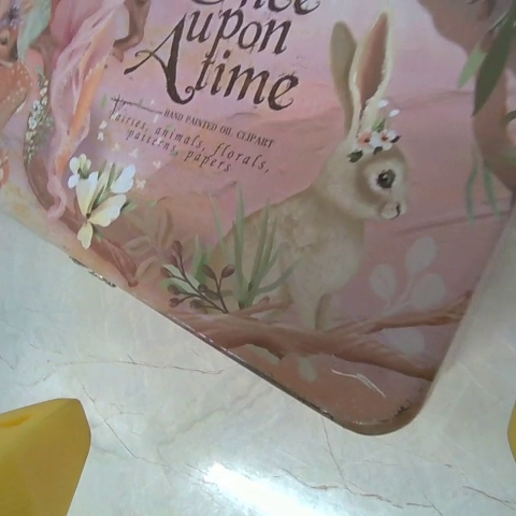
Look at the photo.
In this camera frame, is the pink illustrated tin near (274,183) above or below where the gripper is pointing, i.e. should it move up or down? Up.
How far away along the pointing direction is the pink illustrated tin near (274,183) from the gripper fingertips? 4.3 cm.
